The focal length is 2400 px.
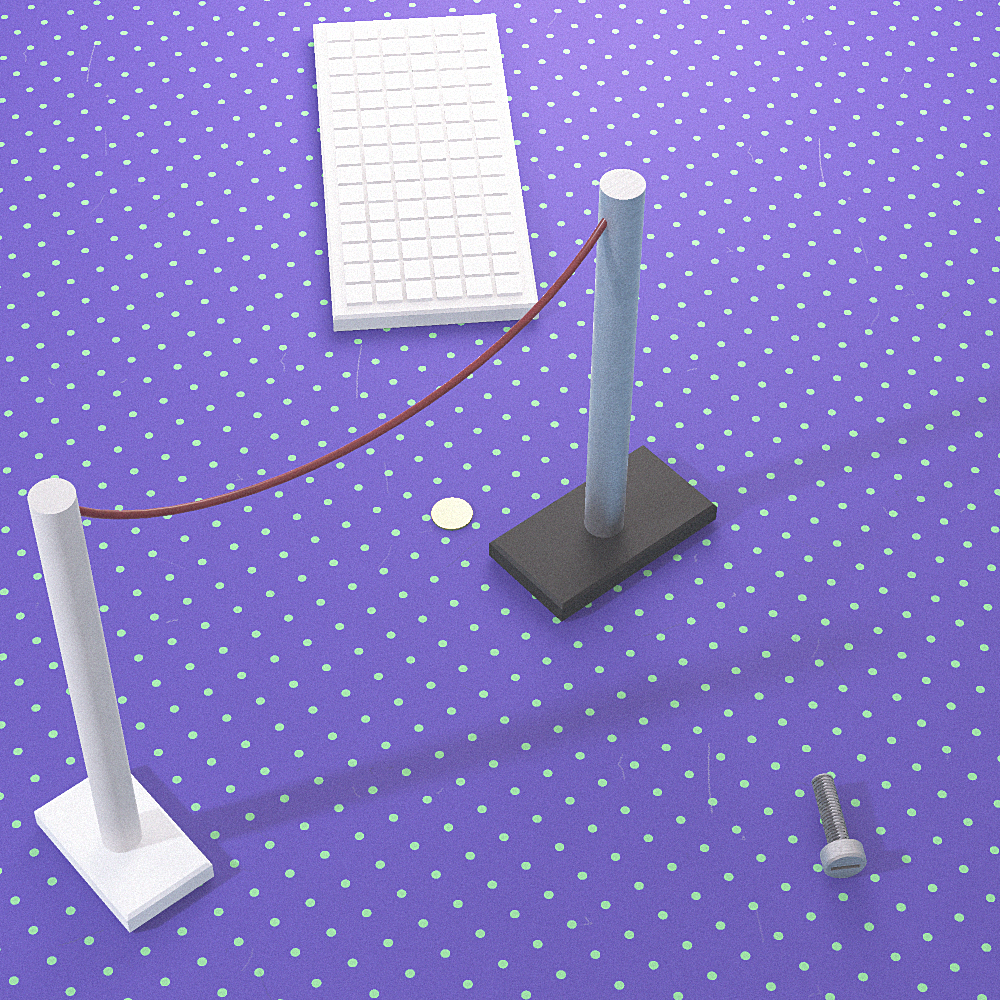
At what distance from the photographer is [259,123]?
5.410ft

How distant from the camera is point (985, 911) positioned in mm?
1235

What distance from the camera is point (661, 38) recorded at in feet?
5.619

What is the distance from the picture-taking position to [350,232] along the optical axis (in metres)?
1.551

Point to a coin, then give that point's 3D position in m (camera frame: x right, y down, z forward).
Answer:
[451,514], at (-0.029, 0.009, 1.411)

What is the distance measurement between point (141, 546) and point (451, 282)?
0.273 meters

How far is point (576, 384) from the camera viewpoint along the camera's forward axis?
1.484m

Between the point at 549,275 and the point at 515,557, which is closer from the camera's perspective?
the point at 515,557

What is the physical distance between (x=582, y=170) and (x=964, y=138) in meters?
0.265

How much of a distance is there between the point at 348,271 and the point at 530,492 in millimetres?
208

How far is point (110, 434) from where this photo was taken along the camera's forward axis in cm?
145.5

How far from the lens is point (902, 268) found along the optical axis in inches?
61.21

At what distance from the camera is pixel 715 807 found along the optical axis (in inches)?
50.28

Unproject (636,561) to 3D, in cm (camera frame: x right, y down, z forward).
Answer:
(7.8, 3.5, 137.4)

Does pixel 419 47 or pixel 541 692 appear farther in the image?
pixel 419 47

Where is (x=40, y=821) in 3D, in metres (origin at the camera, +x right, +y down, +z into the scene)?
(-0.241, 0.169, 1.258)

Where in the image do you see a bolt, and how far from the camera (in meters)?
[839, 845], 1.235 meters

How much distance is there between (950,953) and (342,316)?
0.556 m
